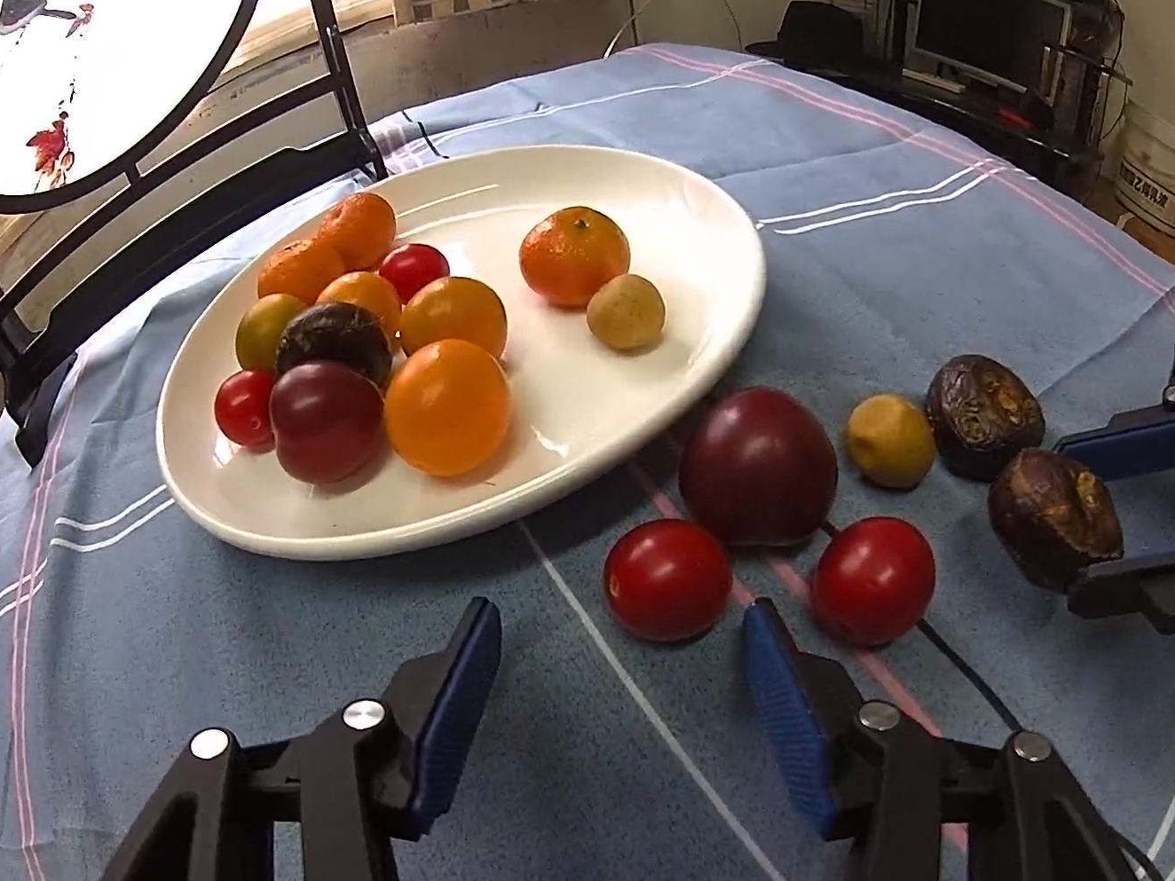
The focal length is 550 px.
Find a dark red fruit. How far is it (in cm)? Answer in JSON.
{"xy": [758, 478], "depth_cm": 12.3}
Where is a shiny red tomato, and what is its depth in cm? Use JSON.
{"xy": [669, 574], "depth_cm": 11.7}
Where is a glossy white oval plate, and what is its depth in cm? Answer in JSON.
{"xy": [590, 406], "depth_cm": 17.5}
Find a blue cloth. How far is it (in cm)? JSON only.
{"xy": [625, 878], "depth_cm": 9.6}
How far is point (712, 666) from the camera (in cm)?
12.8
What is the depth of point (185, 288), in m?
0.298
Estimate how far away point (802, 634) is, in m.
0.130
